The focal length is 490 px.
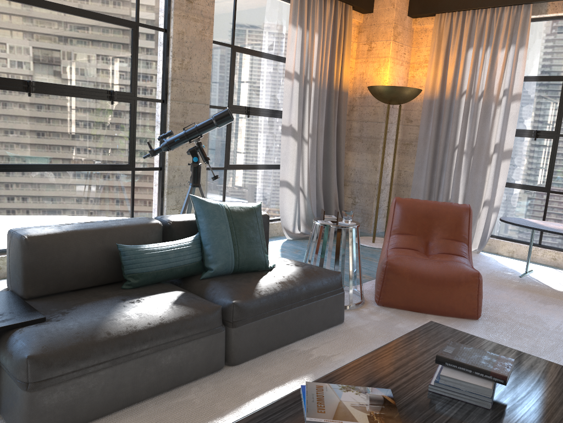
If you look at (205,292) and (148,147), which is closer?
(205,292)

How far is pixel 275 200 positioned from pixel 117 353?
3907 mm

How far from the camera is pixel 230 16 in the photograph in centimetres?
490

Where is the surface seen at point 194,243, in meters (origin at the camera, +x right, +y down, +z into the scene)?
(-0.51, 0.19, 2.86)

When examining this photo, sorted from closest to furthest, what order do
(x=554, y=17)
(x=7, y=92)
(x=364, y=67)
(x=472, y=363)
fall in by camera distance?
1. (x=472, y=363)
2. (x=7, y=92)
3. (x=554, y=17)
4. (x=364, y=67)

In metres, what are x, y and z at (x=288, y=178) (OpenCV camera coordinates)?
(0.09, -0.39, 5.65)

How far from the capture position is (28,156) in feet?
12.3

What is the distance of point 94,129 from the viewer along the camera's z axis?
161 inches

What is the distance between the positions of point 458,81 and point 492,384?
15.5 feet

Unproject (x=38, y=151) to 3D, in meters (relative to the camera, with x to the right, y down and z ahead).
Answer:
(-1.89, -0.47, 3.78)

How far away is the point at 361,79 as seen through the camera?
20.9ft

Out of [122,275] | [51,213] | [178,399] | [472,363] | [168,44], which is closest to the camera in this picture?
[472,363]

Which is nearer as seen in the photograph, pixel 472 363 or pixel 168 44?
pixel 472 363

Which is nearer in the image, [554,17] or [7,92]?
[7,92]

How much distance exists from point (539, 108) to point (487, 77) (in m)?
0.66

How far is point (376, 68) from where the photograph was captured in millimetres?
6206

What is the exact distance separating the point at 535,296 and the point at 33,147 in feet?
14.1

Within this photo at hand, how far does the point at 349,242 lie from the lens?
11.7 feet

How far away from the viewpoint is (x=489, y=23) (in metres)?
5.56

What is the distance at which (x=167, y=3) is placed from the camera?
4.35 meters

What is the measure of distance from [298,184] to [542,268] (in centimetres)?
281

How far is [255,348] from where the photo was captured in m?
2.69

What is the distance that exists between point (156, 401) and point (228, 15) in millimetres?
3891
